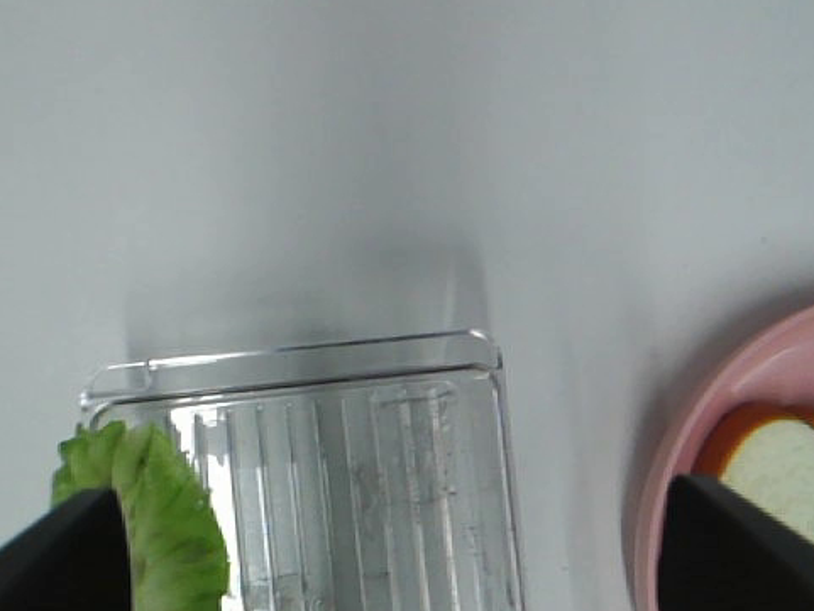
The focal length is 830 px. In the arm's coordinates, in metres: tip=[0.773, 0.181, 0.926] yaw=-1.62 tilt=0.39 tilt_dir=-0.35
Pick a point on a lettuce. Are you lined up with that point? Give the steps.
Lettuce: pixel (176, 540)
Spot straight below the gripper: (316, 411)
Error right in the picture ≈ -0.048 m
Error up in the picture ≈ -0.044 m
Picture right, in the arm's axes = (cos(yaw), sin(yaw)) = (cos(-1.62), sin(-1.62)) = (-0.049, -0.999)
Picture up, in the arm's axes = (-sin(yaw), cos(yaw)) = (0.999, -0.049)
Move = error right × picture right + error up × picture up = -0.048 × (-0.049, -0.999) + (-0.044) × (0.999, -0.049) = (-0.042, 0.050) m
Target = tip + move = (0.773, 0.181) + (-0.042, 0.050) = (0.731, 0.231) m
Distance to move = √((-0.042)² + 0.050²) = 0.065 m
Lined up (within 0.02 m)? 0.065 ≥ 0.02, so no
